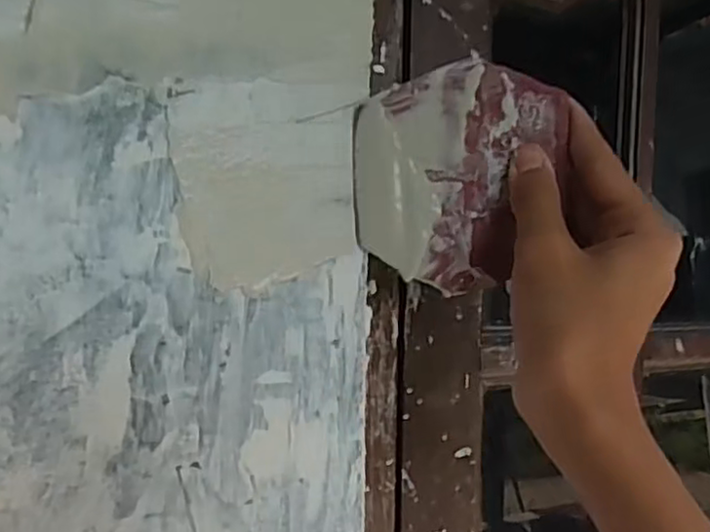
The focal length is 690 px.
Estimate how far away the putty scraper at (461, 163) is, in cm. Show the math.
Edge pixels: (466, 58), (466, 293)
Real size ≈ 10.6 cm
Size in pixels = 293 - 58 = 235 px
Depth = focal length · real size / size in pixels = 690 · 10.6 / 235 = 31.1 cm
